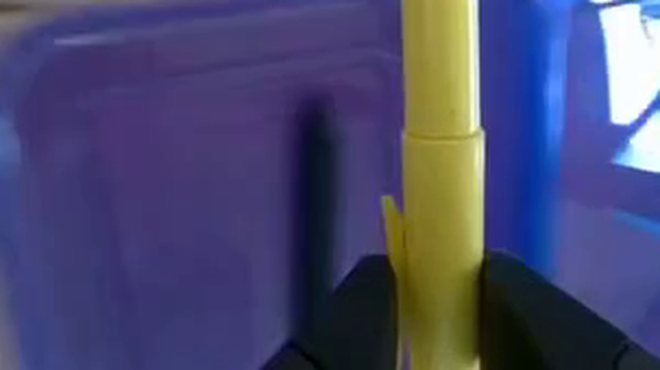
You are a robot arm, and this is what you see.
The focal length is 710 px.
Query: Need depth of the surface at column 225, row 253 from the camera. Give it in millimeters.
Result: approximately 203 millimeters
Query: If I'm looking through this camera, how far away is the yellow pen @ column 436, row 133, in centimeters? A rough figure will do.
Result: approximately 9 centimeters
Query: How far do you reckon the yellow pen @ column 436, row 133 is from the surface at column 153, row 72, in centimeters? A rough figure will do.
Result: approximately 10 centimeters
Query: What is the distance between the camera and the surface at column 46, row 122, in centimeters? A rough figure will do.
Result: approximately 17 centimeters
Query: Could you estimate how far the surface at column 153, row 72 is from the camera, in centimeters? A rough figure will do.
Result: approximately 18 centimeters
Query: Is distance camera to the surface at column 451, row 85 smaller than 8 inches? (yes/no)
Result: yes
